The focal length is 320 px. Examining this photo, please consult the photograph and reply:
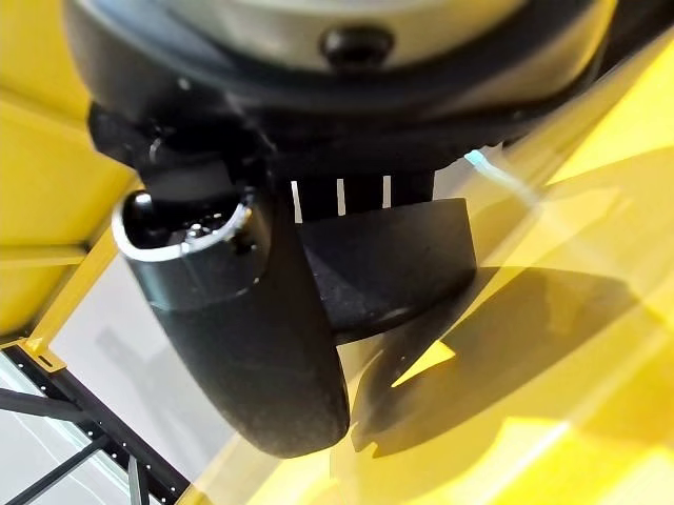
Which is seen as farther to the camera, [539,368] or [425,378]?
[425,378]

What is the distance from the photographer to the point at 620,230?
8.6cm

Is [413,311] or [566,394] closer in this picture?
[566,394]

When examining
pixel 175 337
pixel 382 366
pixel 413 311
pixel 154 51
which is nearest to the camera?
pixel 154 51

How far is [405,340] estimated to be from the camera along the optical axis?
0.436 feet

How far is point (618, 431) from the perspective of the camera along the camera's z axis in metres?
0.05

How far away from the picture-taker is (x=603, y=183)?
4.30 inches

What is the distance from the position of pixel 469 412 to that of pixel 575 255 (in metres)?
0.06

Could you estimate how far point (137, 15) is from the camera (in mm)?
45

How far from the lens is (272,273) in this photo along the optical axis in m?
0.06

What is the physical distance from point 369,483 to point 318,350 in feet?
0.16

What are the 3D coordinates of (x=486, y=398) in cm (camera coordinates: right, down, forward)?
(3.7, 3.4, 7.7)

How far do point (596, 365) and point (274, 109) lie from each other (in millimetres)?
79

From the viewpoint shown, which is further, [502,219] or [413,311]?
[502,219]

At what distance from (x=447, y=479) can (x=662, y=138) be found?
0.12 metres

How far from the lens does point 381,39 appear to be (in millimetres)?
45

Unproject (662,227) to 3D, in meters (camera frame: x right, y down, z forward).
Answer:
(0.079, -0.008, 0.075)

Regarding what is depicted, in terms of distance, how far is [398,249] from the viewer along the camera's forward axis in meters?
0.09

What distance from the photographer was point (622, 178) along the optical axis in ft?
0.34

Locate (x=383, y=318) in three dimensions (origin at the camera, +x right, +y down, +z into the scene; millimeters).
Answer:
(14, 16, 91)

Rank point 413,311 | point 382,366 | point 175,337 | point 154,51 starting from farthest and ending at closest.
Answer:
point 382,366 > point 413,311 > point 175,337 > point 154,51

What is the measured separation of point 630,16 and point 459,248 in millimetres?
179

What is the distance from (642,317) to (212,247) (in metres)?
0.09
